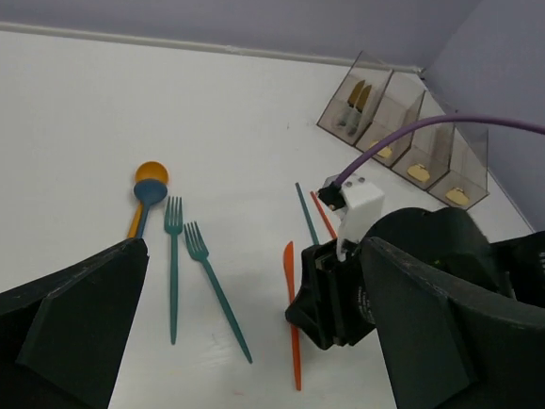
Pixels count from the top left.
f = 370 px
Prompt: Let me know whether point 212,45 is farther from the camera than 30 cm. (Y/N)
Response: Y

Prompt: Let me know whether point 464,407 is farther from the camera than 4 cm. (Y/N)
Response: Y

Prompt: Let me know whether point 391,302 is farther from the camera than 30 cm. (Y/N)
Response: N

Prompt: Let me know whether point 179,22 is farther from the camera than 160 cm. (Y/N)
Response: N

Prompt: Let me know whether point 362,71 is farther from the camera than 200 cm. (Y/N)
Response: N

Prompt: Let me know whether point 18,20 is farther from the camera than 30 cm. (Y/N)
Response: Y

